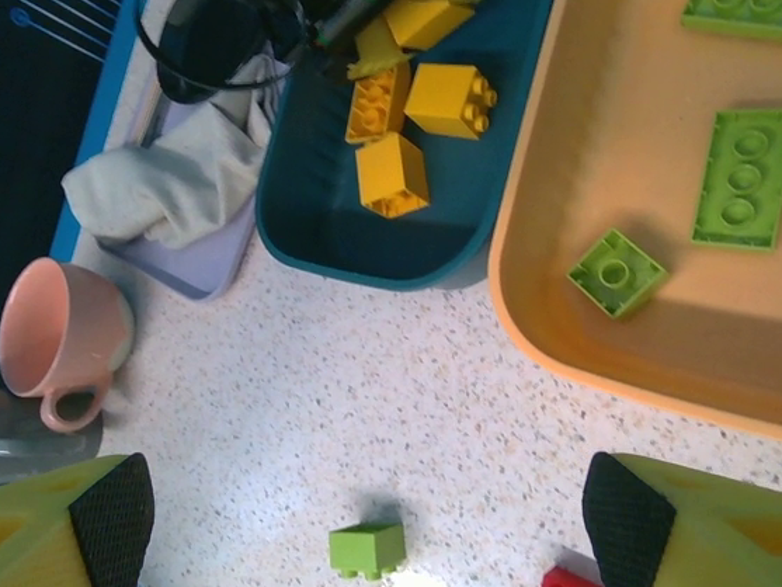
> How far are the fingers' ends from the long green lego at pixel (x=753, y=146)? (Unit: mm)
Approximately 250 mm.
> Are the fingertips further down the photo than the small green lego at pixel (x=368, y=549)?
No.
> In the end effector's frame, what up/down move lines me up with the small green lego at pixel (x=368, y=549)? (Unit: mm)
Down by 190 mm.
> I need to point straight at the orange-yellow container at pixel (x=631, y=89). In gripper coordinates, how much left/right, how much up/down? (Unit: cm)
Right by 14.1 cm / up by 3.4 cm.
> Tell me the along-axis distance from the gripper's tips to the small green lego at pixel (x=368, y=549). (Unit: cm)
Approximately 13.2 cm.
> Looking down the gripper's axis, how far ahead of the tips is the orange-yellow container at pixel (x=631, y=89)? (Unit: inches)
Approximately 9.3 in.
